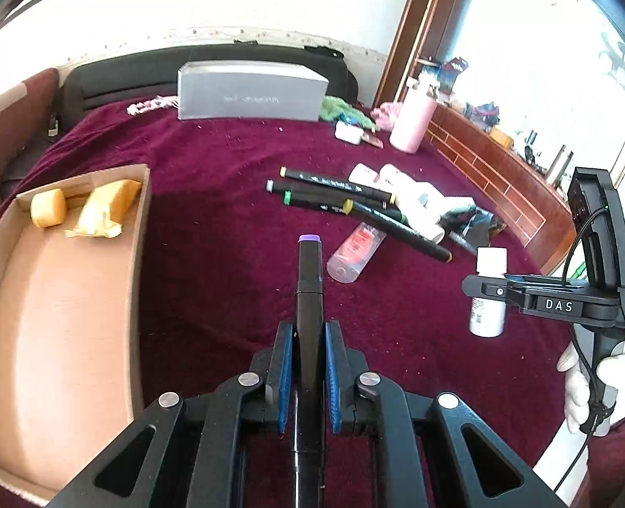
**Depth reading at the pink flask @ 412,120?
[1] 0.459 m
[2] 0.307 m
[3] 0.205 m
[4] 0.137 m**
[1]

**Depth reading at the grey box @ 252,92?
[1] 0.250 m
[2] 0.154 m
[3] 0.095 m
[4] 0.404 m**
[4]

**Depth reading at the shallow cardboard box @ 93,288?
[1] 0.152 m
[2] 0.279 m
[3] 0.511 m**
[1]

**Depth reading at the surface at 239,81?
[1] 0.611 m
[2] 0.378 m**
[2]

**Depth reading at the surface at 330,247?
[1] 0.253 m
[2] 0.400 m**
[1]

